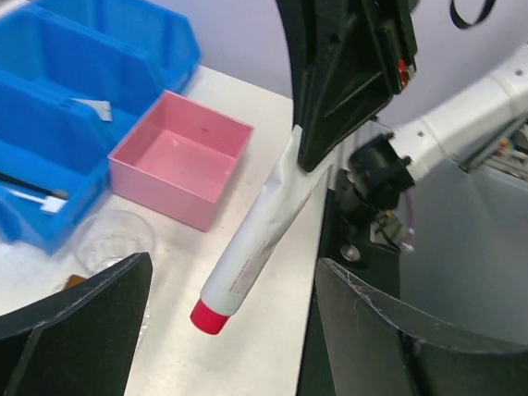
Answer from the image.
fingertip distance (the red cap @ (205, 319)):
12cm
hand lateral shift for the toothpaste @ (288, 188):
Right 3cm
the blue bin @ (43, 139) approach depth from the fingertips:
31cm
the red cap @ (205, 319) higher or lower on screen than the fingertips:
Lower
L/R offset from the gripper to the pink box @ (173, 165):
Left 11cm
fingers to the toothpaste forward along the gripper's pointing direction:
9cm
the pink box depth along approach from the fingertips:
35cm
